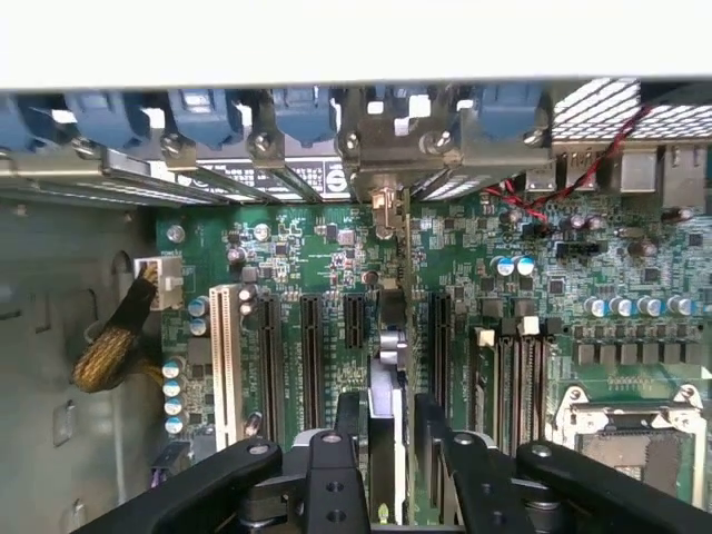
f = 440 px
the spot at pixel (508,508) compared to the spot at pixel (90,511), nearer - The spot at pixel (508,508)
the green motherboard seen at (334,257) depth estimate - 21.1 centimeters
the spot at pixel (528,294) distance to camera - 21.1 centimeters
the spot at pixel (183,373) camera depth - 21.4 centimeters
